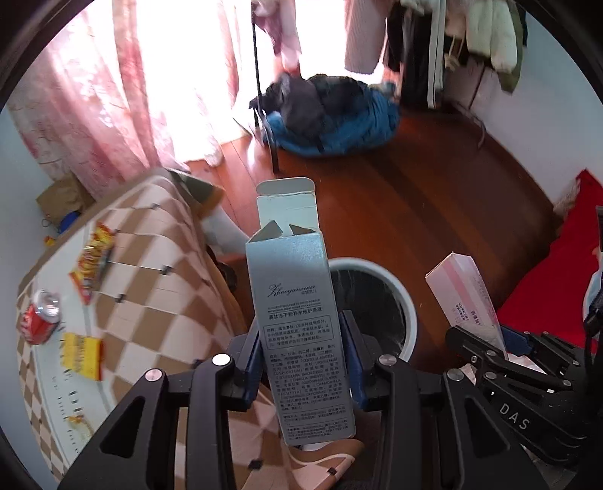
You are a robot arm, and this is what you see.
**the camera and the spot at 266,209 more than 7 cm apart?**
Yes

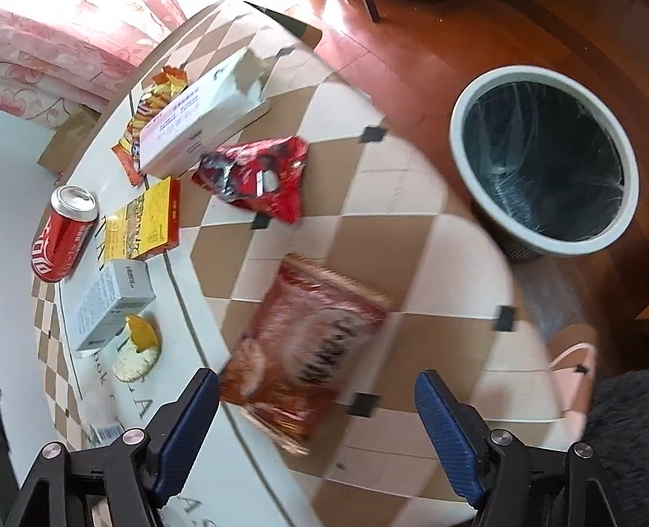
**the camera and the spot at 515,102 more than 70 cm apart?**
No

